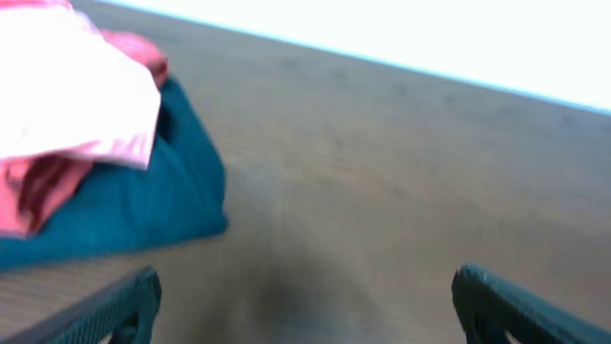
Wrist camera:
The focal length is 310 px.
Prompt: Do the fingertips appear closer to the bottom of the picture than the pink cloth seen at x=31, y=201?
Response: yes

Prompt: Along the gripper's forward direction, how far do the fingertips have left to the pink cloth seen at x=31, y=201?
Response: 0.089 m

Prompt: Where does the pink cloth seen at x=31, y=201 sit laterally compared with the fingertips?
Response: 0.168 m to the left

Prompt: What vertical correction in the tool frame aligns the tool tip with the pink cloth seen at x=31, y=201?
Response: 0.026 m down

